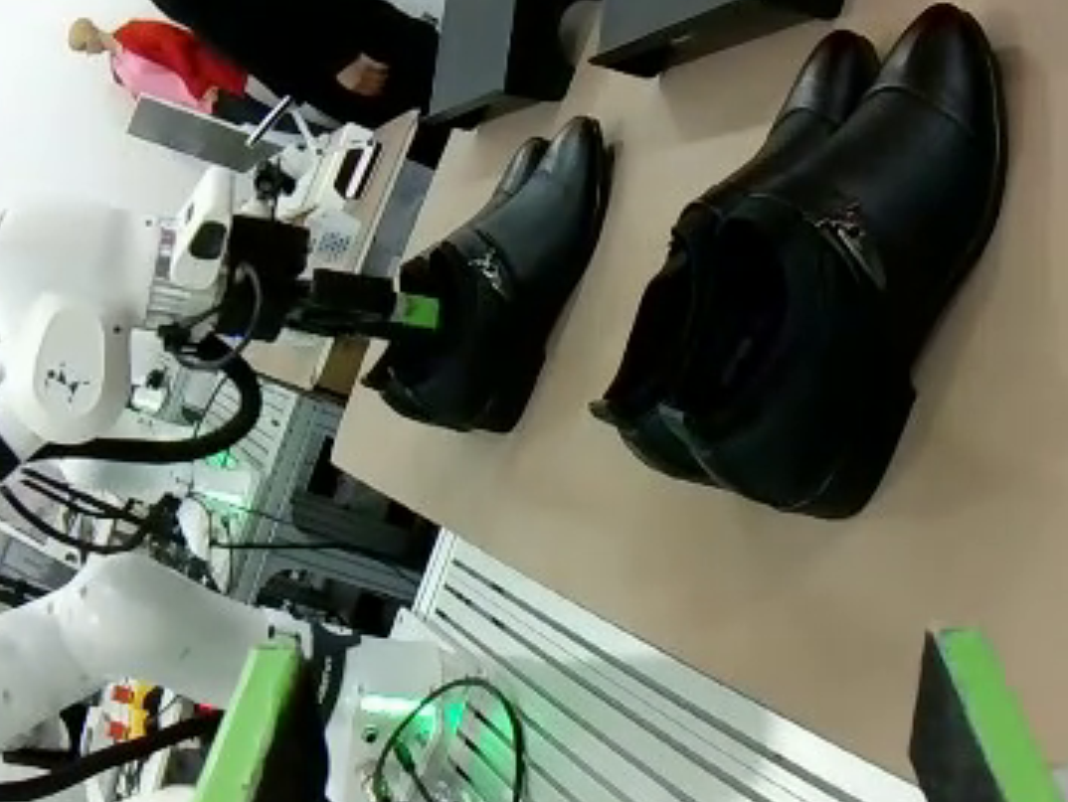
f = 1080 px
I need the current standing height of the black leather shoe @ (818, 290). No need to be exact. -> 10 cm
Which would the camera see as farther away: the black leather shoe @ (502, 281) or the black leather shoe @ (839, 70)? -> the black leather shoe @ (502, 281)
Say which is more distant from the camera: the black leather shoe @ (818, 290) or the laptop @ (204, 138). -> the laptop
